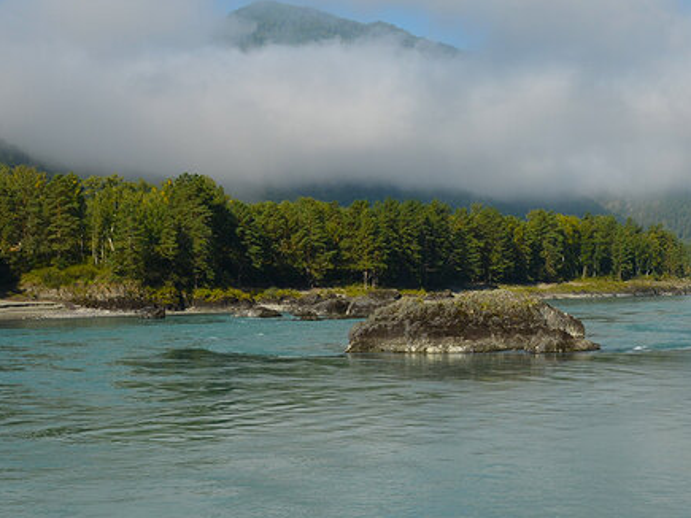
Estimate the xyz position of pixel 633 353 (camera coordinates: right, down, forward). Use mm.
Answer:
(18396, 6047, 62281)

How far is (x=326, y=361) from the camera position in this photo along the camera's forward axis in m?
59.7

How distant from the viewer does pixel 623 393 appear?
42.1 meters

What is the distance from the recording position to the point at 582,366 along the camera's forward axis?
55.0 m

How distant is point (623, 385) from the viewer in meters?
45.1

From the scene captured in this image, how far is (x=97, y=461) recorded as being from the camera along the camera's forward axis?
1146 inches

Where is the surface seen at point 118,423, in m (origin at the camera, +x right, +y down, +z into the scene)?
(-7.56, 5.67, 36.46)

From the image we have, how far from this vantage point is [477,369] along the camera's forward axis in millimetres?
54766

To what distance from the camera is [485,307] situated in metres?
64.7

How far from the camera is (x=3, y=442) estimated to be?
3292 centimetres

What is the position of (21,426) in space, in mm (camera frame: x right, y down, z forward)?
(-10622, 5659, 36196)

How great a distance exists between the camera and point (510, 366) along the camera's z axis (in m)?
56.3

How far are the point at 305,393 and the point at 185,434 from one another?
11254 mm
